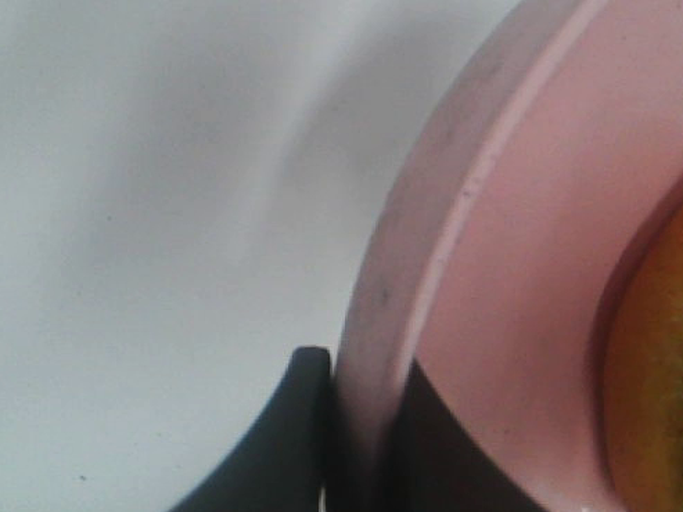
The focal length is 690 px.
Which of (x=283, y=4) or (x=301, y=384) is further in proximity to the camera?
(x=283, y=4)

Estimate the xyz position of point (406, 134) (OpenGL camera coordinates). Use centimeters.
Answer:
(2.2, 4.0, -22.7)

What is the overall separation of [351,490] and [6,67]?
0.135 meters

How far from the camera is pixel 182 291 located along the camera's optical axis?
202 millimetres

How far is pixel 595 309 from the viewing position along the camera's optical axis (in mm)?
154

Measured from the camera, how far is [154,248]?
0.641 ft

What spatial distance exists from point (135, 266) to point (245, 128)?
5.0cm

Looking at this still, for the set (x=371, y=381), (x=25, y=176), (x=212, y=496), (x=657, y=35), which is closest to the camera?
(x=212, y=496)

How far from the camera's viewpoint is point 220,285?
0.208 meters

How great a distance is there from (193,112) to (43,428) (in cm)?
9.5

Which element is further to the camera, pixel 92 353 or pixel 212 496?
pixel 92 353

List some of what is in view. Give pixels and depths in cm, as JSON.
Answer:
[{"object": "round pink plate", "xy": [529, 188], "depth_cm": 13.3}]

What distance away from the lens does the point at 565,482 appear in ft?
0.506

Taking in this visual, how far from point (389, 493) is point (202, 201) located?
125 mm

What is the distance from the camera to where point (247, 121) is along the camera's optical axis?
0.200 metres

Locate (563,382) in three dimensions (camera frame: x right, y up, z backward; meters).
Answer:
(0.048, -0.027, -0.152)

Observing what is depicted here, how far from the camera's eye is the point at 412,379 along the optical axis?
102mm

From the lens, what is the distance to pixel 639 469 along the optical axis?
0.499 feet
